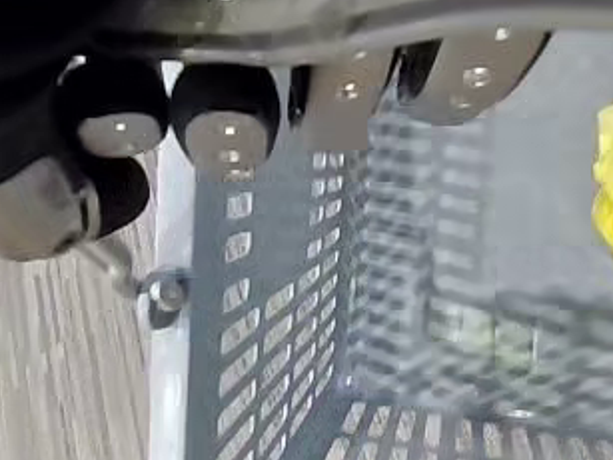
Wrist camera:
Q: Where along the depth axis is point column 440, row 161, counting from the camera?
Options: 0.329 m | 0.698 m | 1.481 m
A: 0.329 m
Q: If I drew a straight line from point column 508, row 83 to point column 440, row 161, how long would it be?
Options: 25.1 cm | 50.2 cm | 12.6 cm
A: 25.1 cm
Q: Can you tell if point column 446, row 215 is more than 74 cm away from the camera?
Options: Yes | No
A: No
